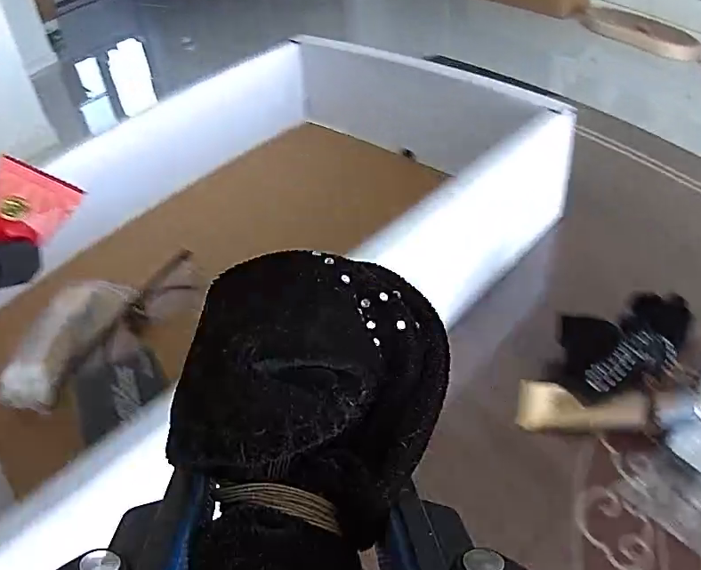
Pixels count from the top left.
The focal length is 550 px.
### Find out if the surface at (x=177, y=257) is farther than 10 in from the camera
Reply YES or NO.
YES

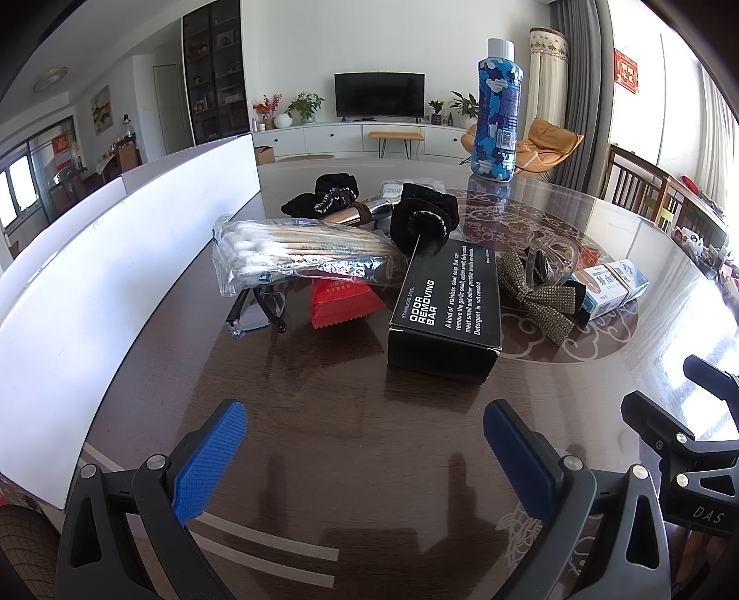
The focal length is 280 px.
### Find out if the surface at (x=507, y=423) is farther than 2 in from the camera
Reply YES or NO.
YES

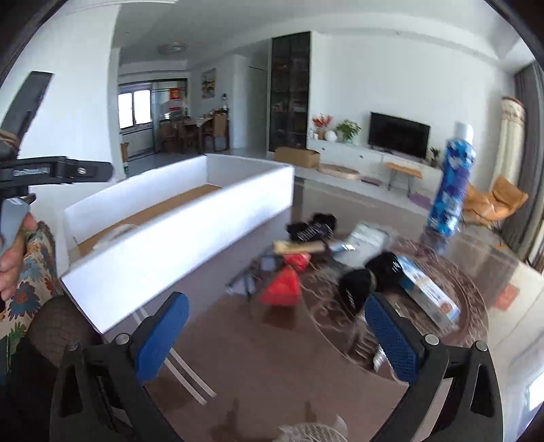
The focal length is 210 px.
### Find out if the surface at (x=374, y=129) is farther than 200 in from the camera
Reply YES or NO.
NO

